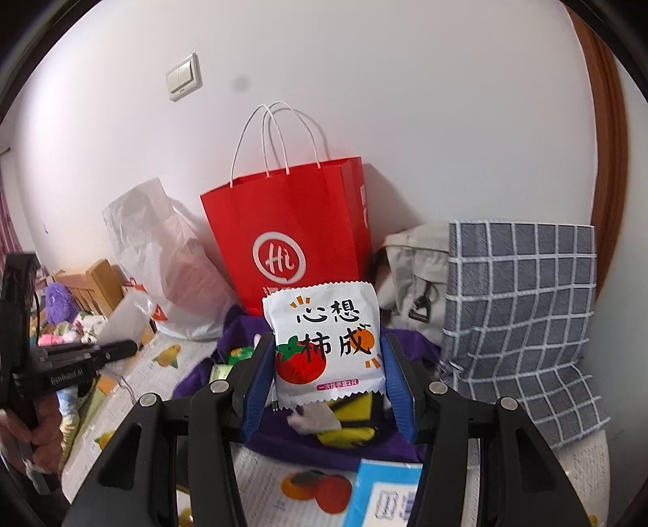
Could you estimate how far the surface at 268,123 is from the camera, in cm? About 36.3 centimeters from the camera.
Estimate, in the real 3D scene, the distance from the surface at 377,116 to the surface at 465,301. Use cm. Roughly 29.3 centimeters.
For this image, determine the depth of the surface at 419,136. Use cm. 32.5 centimeters or so.
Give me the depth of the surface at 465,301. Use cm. Roughly 24.9 centimeters.
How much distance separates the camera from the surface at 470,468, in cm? Around 17.6 centimeters.
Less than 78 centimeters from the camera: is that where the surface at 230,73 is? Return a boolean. True
